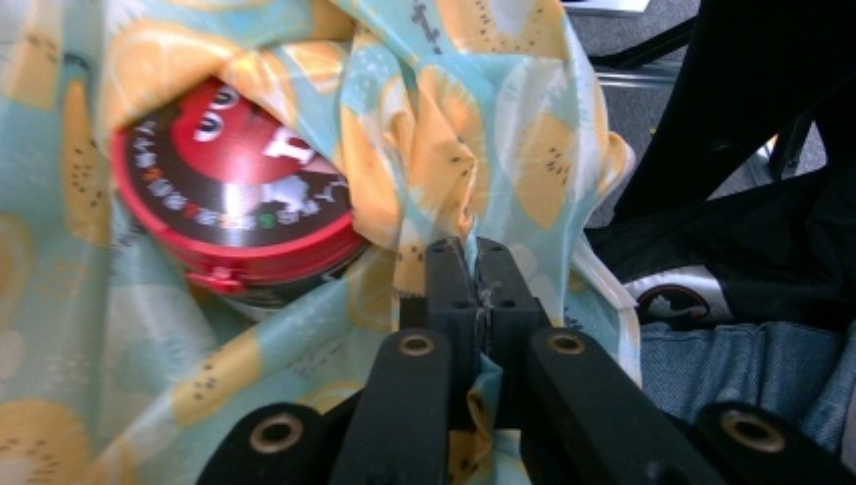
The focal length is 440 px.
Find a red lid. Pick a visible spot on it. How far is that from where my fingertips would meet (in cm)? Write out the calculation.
Where the fingertips would meet: at (465, 271), depth ≈ 11.4 cm
Red lid: at (233, 190), depth ≈ 9.4 cm
Forward = object depth - fingertip depth = 9.4 - 11.4 = -2.0 cm
Right of the fingertips ≈ -5.1 cm
Down from the fingertips ≈ -1.9 cm
Distance = √(forward² + right² + down²) = √((-2.0)² + (-5.1)² + (-1.9)²) = 5.8 cm
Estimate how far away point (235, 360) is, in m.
0.091
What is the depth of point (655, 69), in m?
1.042
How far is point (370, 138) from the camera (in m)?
0.090
